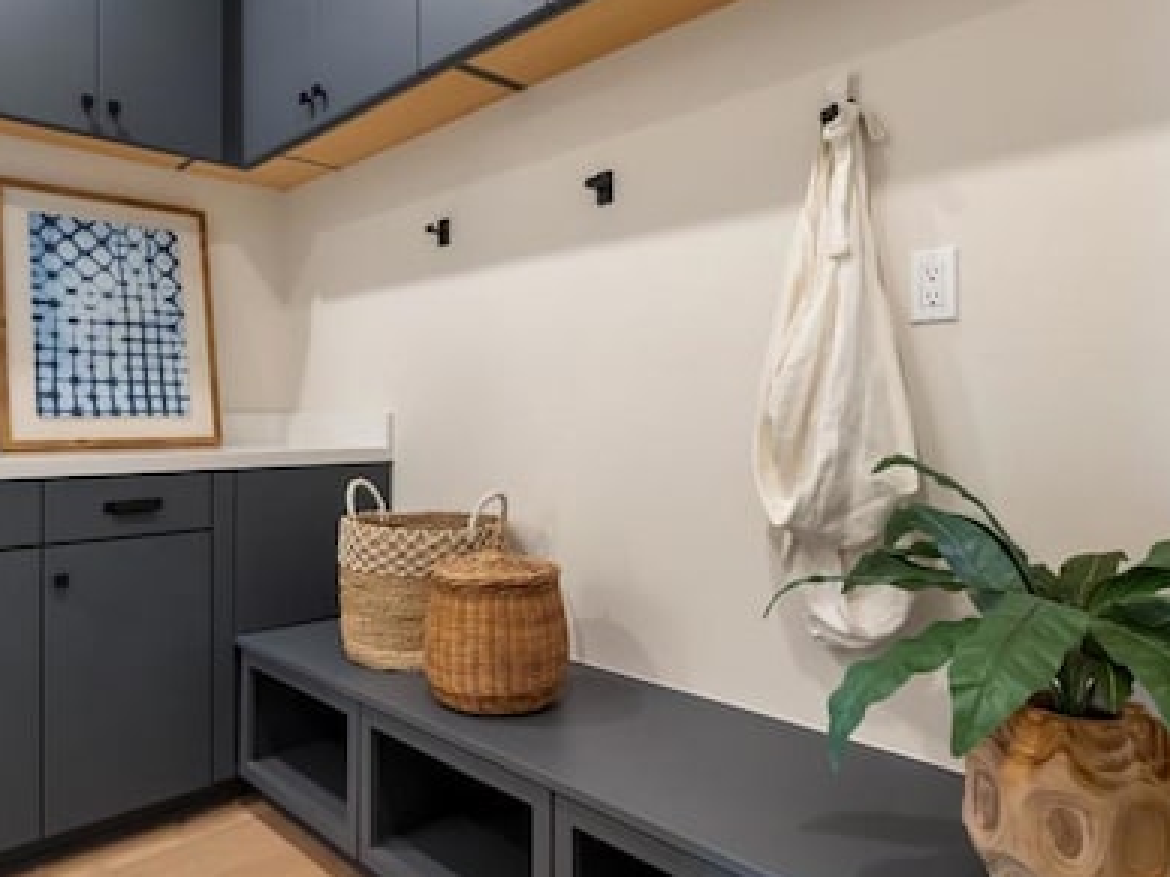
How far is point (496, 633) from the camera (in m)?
1.610
